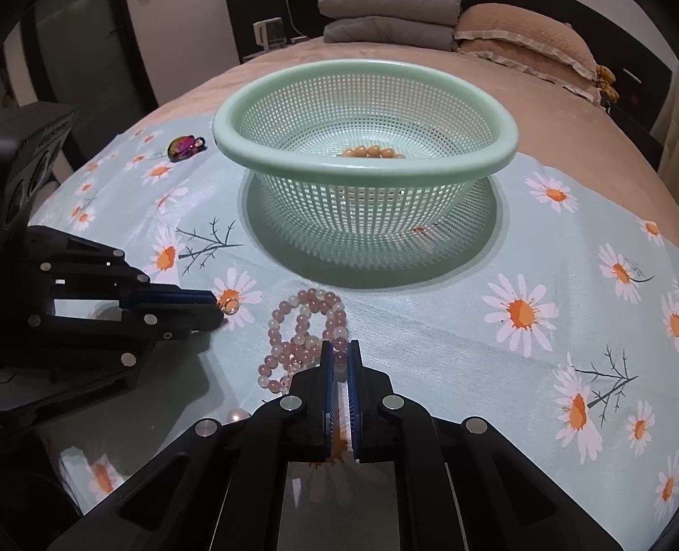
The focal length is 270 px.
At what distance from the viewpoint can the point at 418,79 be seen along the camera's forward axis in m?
0.200

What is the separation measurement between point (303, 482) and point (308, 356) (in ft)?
0.214

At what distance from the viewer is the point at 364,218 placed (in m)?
0.146

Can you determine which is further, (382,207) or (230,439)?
(382,207)

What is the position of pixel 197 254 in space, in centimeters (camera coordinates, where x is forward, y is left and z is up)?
(18.0, 10.3, 1.6)

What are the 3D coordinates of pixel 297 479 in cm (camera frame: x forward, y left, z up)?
(9.8, 1.9, -9.3)

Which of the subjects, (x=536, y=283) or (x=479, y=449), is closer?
(x=479, y=449)

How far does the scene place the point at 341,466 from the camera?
0.102 m

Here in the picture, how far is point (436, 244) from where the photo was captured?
17.1 centimetres

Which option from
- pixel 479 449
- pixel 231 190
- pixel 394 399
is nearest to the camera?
pixel 479 449

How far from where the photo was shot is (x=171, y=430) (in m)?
0.110

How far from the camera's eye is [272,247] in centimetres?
17.6

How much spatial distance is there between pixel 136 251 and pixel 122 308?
107mm

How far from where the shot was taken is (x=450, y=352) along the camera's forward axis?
129mm

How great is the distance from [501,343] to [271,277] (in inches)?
5.52

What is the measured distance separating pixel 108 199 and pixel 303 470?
1.245ft

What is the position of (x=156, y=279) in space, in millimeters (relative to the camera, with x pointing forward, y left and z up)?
(170, 136, -2)

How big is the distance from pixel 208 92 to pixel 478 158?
703mm

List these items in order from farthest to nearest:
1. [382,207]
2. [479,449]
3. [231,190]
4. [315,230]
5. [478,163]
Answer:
1. [231,190]
2. [315,230]
3. [382,207]
4. [478,163]
5. [479,449]

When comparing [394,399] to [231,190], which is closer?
[394,399]

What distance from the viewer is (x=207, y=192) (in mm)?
213

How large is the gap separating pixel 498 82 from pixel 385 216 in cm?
64.2

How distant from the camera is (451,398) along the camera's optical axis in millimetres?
116
